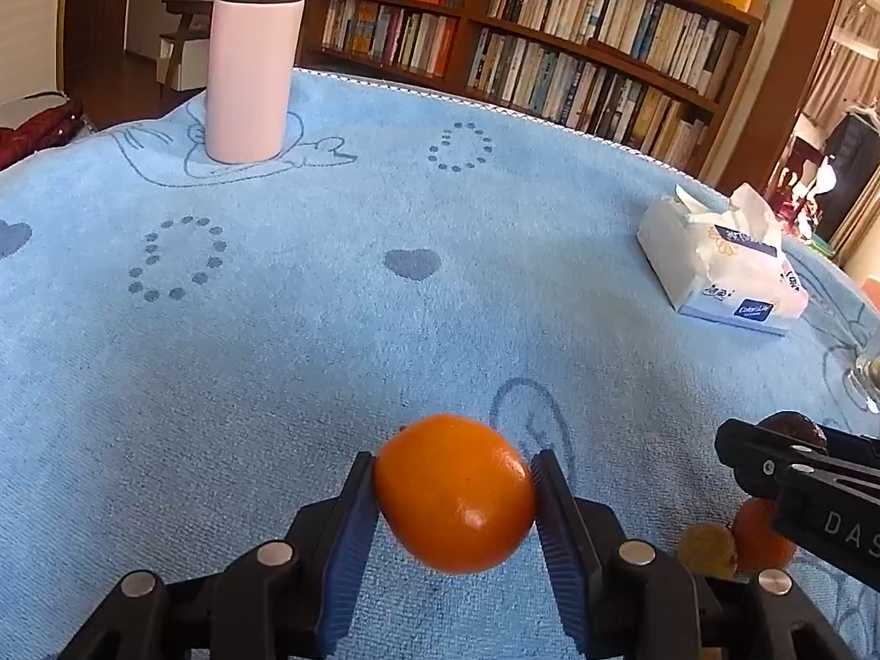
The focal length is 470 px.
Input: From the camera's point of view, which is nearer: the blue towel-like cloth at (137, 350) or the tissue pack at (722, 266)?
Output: That's the blue towel-like cloth.
